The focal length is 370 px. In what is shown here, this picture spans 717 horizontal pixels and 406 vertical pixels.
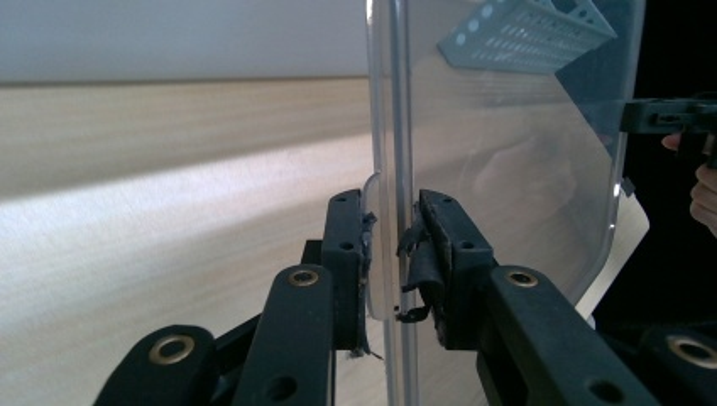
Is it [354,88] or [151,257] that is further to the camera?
[354,88]

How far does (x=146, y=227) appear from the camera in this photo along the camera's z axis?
0.137m

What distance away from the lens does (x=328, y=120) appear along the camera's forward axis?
0.216 m

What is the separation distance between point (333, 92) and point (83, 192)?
0.145 meters

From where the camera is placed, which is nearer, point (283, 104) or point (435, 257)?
point (435, 257)

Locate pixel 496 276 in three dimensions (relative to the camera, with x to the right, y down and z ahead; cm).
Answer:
(2.7, 1.4, 7.1)

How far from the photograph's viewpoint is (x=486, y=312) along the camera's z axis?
74 millimetres

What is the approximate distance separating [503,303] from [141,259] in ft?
0.405

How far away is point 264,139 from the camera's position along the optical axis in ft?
0.604

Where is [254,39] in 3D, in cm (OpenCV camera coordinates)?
(-4.9, -7.8, 17.4)

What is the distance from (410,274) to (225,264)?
9.3cm

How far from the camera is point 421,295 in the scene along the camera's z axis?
84 mm

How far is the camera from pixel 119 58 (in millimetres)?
146

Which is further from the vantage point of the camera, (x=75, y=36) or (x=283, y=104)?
(x=283, y=104)

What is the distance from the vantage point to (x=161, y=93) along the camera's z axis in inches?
6.43

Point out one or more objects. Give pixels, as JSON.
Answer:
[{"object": "lid", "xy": [508, 170]}]

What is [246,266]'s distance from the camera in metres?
0.152
